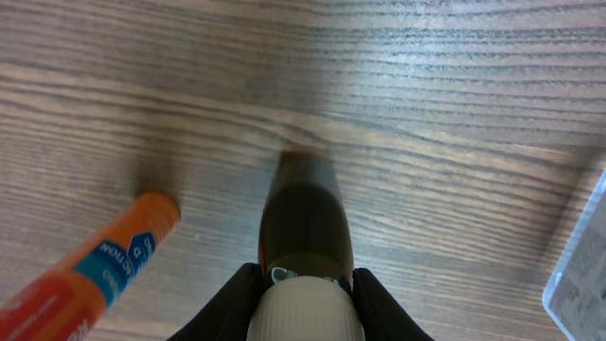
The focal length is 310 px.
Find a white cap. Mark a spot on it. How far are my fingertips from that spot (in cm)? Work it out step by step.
Where the fingertips would meet: pixel (301, 280), depth ≈ 9.5 cm
White cap: pixel (306, 311), depth ≈ 7.0 cm
Ahead = object depth - fingertip depth = 7.0 - 9.5 = -2.5 cm
Right of the fingertips ≈ 0.1 cm
Down from the fingertips ≈ -0.2 cm
Straight-line distance = sqrt(ahead^2 + right^2 + down^2) = sqrt((-2.5)^2 + 0.1^2 + (-0.2)^2) = 2.5 cm
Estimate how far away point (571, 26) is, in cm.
13.7
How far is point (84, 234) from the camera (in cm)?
19.1
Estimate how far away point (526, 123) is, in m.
0.153
